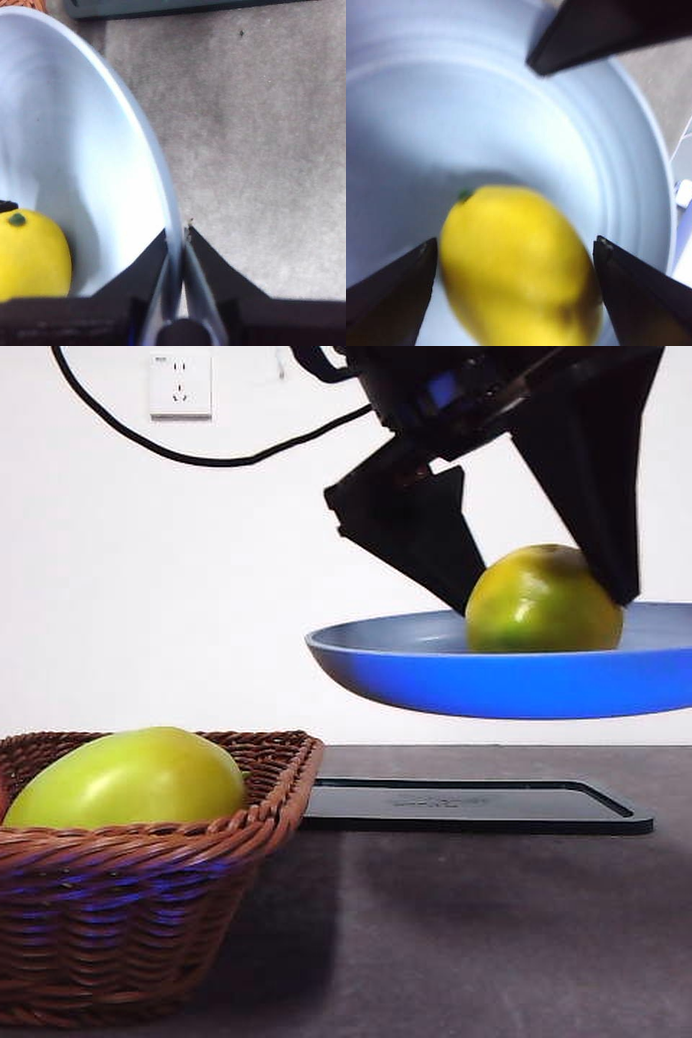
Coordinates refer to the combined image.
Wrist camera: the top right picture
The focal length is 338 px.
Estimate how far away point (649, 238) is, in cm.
18.9
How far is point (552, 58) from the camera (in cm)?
14.9
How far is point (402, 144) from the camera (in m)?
0.17
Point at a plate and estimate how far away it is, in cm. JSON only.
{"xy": [384, 112], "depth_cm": 16.9}
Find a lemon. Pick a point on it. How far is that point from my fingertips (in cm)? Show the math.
Where the fingertips would meet: pixel (516, 248), depth ≈ 13.3 cm
Lemon: pixel (519, 276), depth ≈ 11.0 cm
Forward = object depth - fingertip depth = 11.0 - 13.3 = -2.3 cm
Right of the fingertips ≈ 0.1 cm
Down from the fingertips ≈ 0.5 cm
Total distance = √(forward² + right² + down²) = √((-2.3)² + 0.1² + 0.5²) = 2.4 cm
